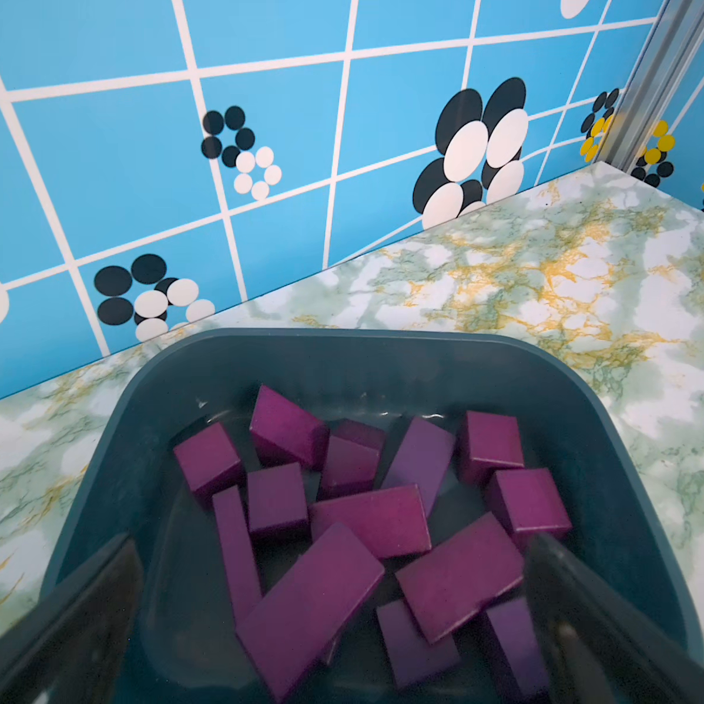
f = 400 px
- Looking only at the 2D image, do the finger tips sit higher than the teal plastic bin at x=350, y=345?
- No.
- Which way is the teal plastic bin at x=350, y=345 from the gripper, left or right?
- I'd say right.
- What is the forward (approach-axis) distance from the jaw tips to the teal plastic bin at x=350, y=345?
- Estimated 138 mm.
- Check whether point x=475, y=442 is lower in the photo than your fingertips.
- No.
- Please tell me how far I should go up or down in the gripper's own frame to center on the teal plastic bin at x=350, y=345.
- Move the gripper 22 mm down.
